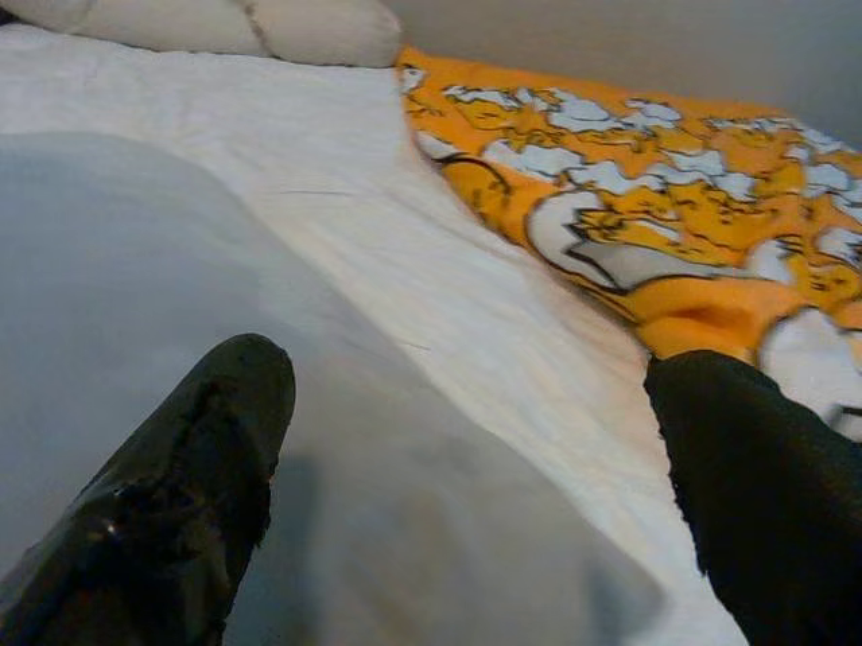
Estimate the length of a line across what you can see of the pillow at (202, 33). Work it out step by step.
Physical span ≈ 55.2 cm
Edge pixels: (68, 33), (399, 33)
Span in the image = 399 - 68 = 331 px
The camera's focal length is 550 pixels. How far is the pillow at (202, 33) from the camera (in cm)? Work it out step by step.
Depth = focal length * physical span / span in the image = 550 * 55.2 / 331 = 91.7 cm
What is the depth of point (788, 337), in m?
0.346
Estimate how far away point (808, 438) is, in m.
0.070
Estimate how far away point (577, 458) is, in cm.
33.9
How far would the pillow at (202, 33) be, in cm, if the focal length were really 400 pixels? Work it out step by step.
Depth = focal length * physical span / span in the image = 400 * 55.2 / 331 = 66.7 cm
